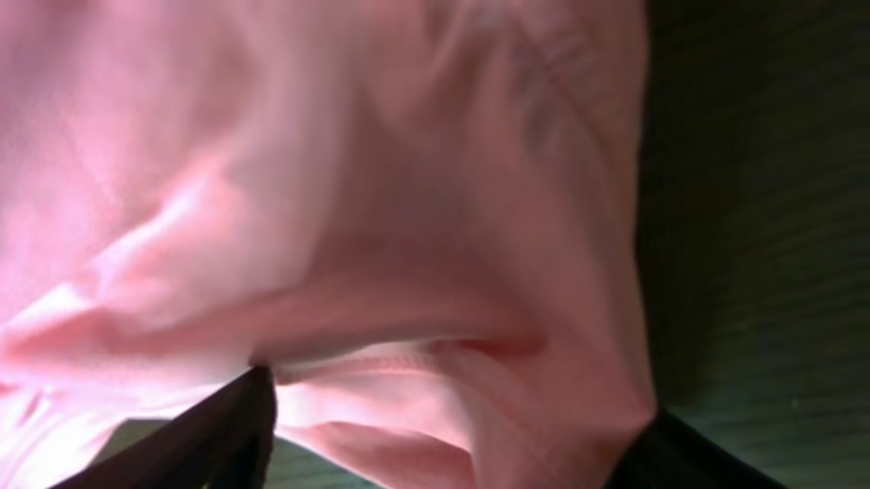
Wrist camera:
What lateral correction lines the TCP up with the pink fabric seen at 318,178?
2.5cm left
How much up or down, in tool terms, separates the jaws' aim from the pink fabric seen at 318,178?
4.3cm up
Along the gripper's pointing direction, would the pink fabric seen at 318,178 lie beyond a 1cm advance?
yes
